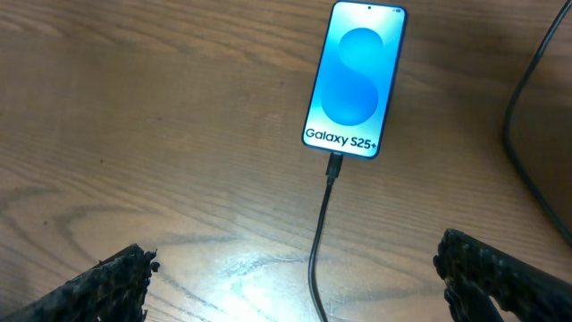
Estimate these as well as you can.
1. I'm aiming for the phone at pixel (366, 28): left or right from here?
right
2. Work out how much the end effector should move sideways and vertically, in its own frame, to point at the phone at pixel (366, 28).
3.2 inches to the right, then 2.8 inches up.
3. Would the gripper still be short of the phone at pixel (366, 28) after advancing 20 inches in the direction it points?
No.
